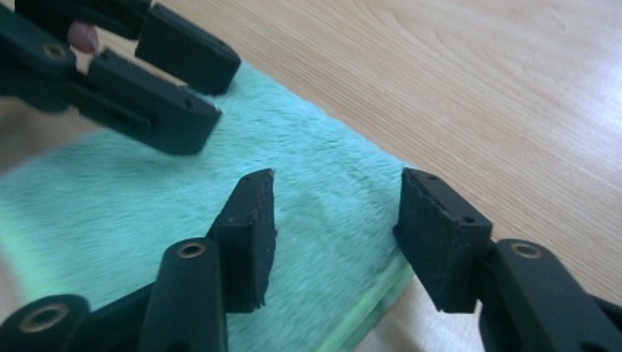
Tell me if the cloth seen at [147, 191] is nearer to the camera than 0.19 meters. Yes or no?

Yes

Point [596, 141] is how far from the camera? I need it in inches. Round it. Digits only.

6

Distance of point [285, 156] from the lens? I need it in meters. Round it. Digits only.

0.12

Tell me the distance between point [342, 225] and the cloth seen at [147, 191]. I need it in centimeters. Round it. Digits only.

7

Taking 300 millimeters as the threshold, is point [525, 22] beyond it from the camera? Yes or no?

No

